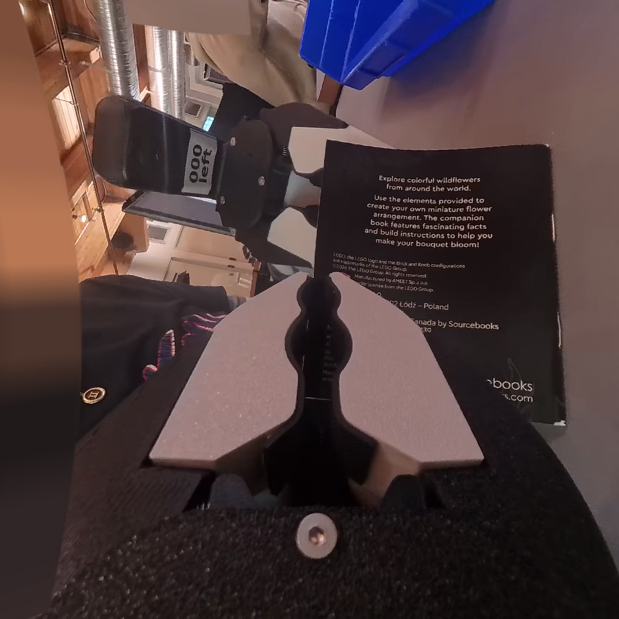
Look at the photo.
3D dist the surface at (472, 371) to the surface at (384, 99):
39.4 cm
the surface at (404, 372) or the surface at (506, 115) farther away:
The surface at (506, 115)
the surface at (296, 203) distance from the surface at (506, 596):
22.5 cm
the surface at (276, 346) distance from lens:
9.1 cm
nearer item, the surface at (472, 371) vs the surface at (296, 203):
The surface at (472, 371)
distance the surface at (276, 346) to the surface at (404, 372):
3.3 cm
